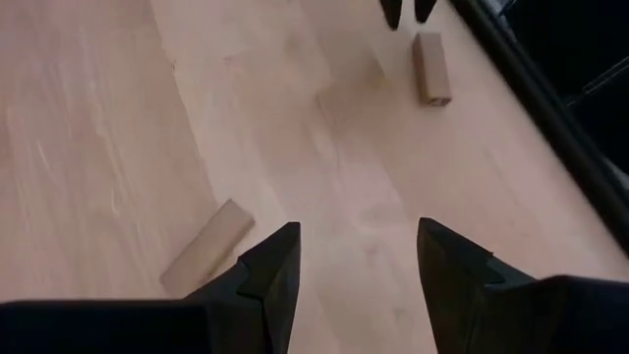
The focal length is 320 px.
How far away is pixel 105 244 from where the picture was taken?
240mm

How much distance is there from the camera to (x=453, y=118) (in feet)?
0.98

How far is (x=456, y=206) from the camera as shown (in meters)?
0.27

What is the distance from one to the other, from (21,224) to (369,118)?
0.29m

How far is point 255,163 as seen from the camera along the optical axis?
0.886 feet

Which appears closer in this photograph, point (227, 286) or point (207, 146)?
point (227, 286)

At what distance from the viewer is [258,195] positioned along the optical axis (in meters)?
0.26

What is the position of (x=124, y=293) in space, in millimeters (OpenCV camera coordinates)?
(-140, 84, 229)

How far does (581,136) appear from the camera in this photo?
282 millimetres

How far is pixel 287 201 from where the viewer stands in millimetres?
261

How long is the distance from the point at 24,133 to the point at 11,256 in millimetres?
102

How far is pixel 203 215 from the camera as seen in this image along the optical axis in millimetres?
252

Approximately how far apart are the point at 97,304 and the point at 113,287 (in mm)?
236

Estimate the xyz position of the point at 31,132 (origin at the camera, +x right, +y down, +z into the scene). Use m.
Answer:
(-0.239, -0.039, 0.265)

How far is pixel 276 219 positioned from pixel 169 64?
0.18 meters

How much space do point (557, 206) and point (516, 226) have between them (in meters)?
0.05

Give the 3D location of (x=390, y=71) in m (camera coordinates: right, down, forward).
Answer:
(0.073, -0.105, 0.312)

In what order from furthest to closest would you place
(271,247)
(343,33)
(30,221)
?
1. (343,33)
2. (30,221)
3. (271,247)

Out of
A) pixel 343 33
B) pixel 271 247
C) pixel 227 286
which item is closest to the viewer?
pixel 227 286

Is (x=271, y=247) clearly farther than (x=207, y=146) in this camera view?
No

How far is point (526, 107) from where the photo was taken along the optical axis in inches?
12.03

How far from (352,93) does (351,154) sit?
0.06m
